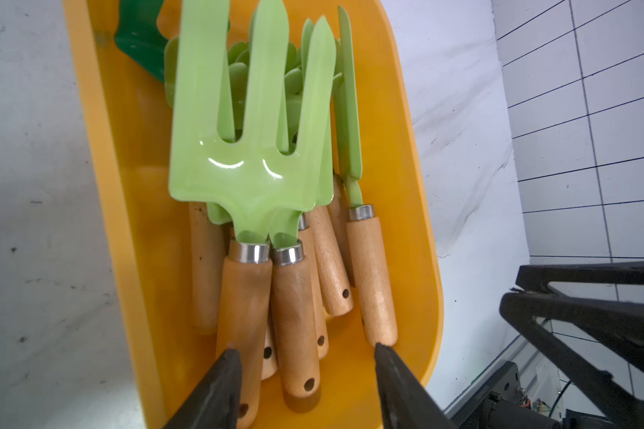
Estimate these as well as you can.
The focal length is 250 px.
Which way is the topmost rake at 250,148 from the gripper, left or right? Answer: Left
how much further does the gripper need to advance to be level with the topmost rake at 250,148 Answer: Approx. 4.7 cm
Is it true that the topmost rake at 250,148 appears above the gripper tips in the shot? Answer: Yes
